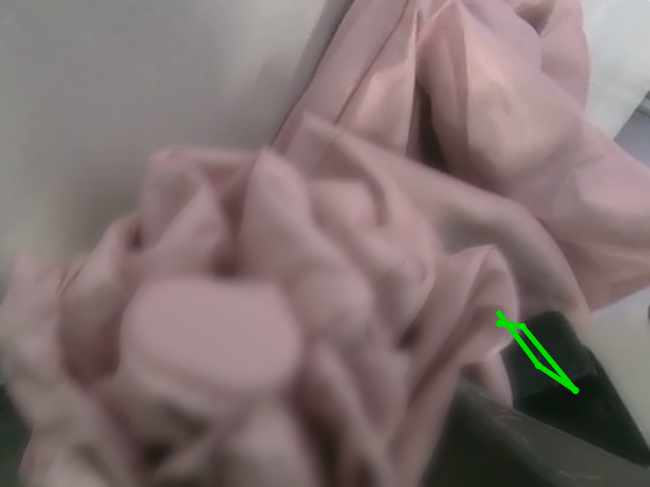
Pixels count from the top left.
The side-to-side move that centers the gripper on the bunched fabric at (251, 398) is 0.004 m to the right.
